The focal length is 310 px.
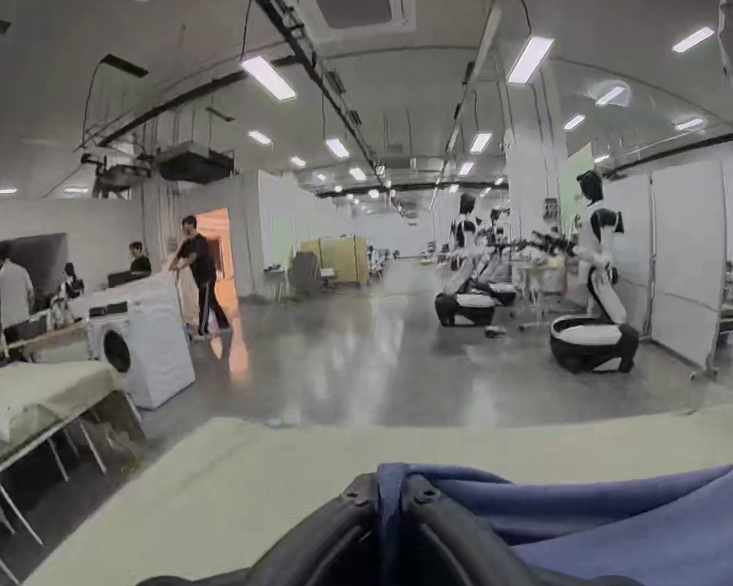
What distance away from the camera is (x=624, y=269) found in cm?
279.0

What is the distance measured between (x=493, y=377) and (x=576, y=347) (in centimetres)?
68.2

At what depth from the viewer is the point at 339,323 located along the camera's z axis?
14.106 feet

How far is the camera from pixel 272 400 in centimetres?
208.4

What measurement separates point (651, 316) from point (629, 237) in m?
0.95

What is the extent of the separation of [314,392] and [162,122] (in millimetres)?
7419

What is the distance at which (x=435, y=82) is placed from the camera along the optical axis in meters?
6.14

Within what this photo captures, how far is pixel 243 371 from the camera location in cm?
271.7

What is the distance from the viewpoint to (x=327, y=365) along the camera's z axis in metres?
2.74

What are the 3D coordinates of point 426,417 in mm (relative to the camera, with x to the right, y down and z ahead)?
(353, 732, 1702)

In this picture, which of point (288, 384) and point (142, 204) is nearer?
point (288, 384)

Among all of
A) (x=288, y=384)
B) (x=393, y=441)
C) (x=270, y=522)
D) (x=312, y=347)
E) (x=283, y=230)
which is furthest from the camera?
(x=283, y=230)

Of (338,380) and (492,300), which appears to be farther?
(492,300)

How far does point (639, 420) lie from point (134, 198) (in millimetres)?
8947

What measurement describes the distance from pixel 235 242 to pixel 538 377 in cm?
670.2

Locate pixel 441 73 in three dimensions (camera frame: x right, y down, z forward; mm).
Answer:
(1534, -4970, 5759)

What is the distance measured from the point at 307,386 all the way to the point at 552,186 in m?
5.38

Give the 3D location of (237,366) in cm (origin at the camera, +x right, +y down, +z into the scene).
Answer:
(-129.2, 70.0, 286.4)

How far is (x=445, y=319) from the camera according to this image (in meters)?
3.53

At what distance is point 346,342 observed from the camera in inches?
134.57

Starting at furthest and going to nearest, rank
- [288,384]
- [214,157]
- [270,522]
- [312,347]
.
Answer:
[214,157], [312,347], [288,384], [270,522]

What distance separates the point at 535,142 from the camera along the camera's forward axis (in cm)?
487.9

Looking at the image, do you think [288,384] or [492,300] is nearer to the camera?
[288,384]
